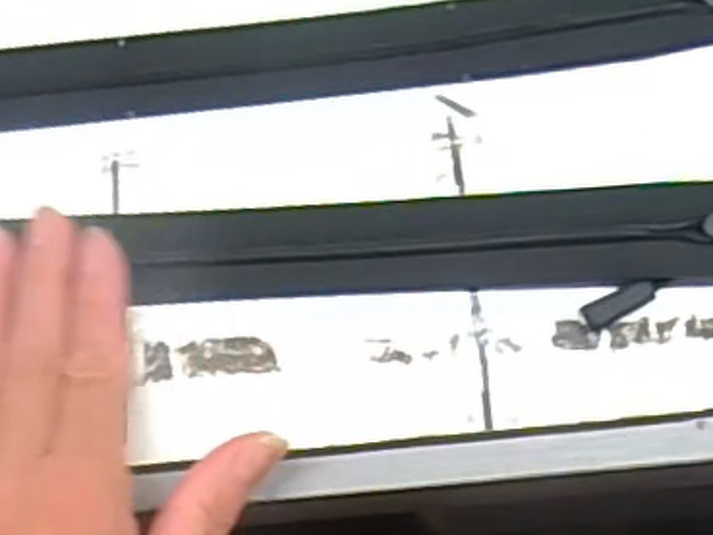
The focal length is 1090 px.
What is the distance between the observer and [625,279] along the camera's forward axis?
363 millimetres

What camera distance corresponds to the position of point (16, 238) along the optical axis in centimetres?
33.4

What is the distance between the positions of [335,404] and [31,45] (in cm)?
16.0

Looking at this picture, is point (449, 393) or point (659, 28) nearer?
point (449, 393)

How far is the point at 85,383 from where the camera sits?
31.5cm

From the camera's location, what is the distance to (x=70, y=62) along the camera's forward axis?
366 mm

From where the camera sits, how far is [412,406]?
0.346 meters

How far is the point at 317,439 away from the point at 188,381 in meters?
0.045

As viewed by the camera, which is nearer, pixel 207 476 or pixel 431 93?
pixel 207 476

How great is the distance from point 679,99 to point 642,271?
66 millimetres

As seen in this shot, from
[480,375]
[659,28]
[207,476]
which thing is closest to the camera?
[207,476]

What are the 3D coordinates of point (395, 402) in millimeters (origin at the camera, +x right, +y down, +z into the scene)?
(12, 43, 346)

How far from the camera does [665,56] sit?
1.283ft

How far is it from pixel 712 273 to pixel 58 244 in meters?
0.209

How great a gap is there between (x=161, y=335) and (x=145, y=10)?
0.114m

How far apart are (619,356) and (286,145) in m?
0.128

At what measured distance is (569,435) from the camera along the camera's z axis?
0.357m

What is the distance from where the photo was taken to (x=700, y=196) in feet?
1.229

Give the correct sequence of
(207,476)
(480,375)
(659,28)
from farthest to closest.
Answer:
(659,28), (480,375), (207,476)

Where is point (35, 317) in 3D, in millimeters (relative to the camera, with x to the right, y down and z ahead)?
(-97, 15, 322)

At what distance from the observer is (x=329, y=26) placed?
0.379 meters

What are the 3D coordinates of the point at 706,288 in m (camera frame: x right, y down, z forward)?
(0.113, 0.007, 0.366)
